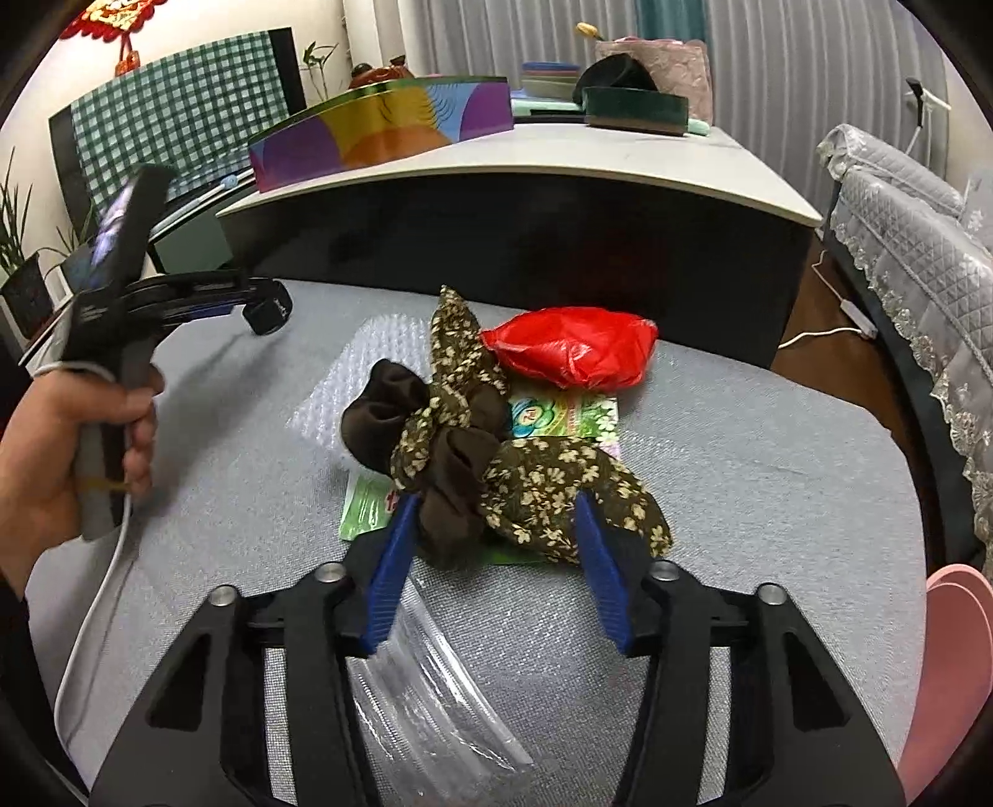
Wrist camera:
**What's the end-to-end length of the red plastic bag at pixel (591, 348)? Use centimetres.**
8.3

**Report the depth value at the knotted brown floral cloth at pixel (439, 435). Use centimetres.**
12.1

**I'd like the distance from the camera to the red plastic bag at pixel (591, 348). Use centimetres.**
16.4

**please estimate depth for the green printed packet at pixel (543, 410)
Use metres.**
0.171

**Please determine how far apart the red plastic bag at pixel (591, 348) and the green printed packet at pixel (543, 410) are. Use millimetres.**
35

